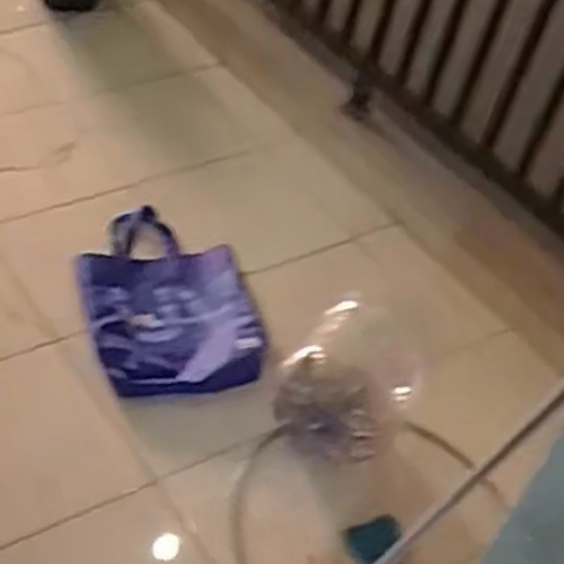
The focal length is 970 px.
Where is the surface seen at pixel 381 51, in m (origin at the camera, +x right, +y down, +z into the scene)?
(0.260, -0.615, 2.673)

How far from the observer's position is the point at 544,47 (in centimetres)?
220.4

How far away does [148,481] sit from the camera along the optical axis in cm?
182.1

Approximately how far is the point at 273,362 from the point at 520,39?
3.007ft

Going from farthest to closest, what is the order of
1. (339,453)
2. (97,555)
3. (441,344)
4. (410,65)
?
(410,65) > (441,344) > (339,453) > (97,555)

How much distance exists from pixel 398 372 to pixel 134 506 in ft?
1.969

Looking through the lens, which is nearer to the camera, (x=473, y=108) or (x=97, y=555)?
(x=97, y=555)

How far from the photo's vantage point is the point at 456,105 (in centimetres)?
250.3

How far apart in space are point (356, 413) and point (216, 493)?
12.28 inches

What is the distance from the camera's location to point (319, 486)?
1878mm

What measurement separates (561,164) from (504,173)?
150mm

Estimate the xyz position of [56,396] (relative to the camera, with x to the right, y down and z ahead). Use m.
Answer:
(-0.464, 0.236, 1.959)

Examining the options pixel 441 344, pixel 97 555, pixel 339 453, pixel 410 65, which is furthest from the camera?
pixel 410 65

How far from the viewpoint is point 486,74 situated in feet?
7.897

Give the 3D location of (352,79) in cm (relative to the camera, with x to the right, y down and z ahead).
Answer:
(18.9, -56.0, 275.6)

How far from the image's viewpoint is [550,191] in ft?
7.726

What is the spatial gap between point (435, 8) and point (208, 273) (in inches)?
35.13

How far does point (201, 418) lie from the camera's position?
2008 mm

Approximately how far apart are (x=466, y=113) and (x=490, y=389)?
0.691 meters

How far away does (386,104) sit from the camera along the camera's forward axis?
2.646 meters

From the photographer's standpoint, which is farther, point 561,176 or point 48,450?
point 561,176

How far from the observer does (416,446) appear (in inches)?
78.53
